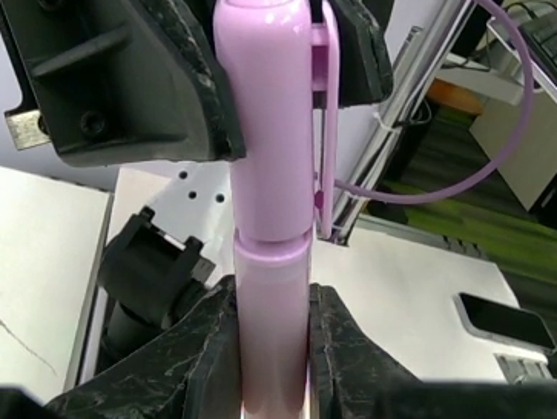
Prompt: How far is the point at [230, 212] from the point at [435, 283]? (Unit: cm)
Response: 47.0

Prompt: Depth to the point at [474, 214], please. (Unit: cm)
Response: 312.7

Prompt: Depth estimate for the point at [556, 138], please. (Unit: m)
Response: 3.247

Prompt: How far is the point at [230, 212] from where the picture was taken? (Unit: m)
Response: 0.485

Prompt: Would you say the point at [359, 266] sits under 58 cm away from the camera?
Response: no

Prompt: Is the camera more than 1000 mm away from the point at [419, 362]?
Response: no

